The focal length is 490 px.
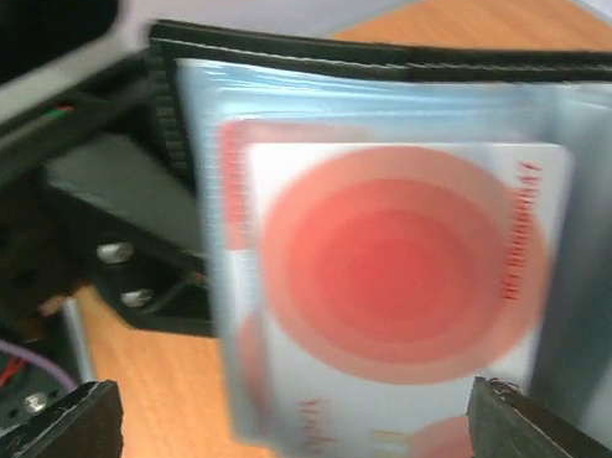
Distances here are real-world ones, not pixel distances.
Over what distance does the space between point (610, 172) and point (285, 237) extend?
0.055 metres

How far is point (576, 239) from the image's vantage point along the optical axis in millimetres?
86

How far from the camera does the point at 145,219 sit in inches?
4.40

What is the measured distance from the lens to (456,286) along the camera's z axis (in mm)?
87

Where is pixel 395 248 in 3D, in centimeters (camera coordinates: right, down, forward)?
(1.6, 0.3, 8.7)

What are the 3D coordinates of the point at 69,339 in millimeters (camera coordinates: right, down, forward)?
(-211, 99, 426)

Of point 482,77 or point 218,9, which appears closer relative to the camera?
point 482,77

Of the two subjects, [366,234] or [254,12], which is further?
[254,12]

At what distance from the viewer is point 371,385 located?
4.05 inches

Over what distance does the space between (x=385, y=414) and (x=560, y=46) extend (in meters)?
0.639

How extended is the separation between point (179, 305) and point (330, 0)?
0.671m

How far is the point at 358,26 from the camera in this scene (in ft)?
2.188

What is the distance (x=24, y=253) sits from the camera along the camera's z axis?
0.121 m

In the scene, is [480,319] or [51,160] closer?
[480,319]

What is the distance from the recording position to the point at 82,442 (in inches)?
3.29

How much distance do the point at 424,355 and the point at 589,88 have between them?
0.055 metres

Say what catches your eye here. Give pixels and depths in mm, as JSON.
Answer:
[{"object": "red credit card", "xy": [394, 301], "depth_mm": 92}]

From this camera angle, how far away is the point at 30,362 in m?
0.404
